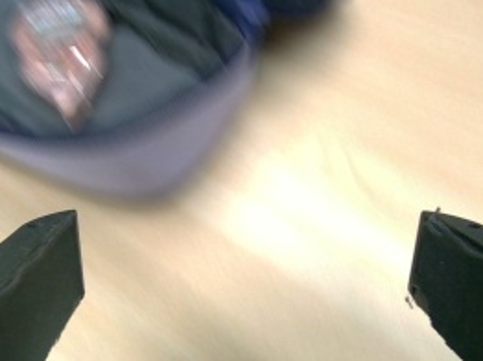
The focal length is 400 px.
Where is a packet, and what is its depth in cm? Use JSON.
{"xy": [59, 45], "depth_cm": 20.9}
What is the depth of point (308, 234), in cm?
16.9
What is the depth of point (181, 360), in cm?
14.5
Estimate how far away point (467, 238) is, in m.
0.08
